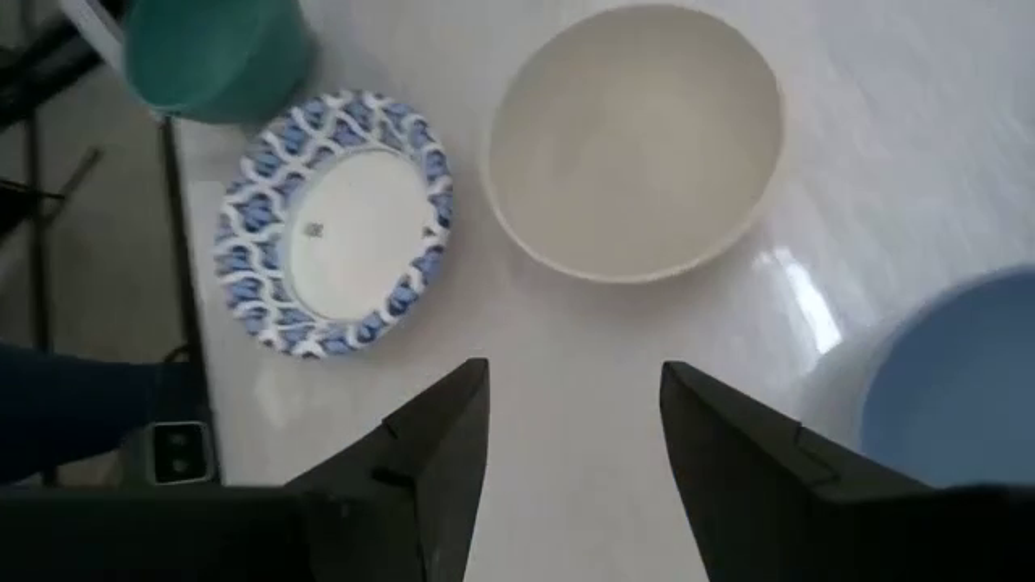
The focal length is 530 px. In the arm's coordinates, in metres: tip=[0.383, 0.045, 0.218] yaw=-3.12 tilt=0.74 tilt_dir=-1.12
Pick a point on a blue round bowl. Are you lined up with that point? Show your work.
Blue round bowl: at (958, 388)
Going straight down, the gripper lands at: (674, 428)
Offset right in the image ≈ 0.130 m
Offset up in the image ≈ 0.014 m
Image right, in the arm's axes = (cos(yaw), sin(yaw)) = (cos(-3.12), sin(-3.12)) = (-1.000, -0.022)
Image up, in the arm's axes = (-sin(yaw), cos(yaw)) = (0.022, -1.000)
Move = offset right × image right + offset up × image up = 0.130 × (-1.000, -0.022) + 0.014 × (0.022, -1.000) = (-0.130, -0.017) m
Goal = tip + move = (0.383, 0.045) + (-0.130, -0.017) = (0.253, 0.028) m
Length of the move = √((-0.130)² + (-0.017)²) = 0.131 m
Lined up (within 0.02 m)? 0.131 ≥ 0.02, so no
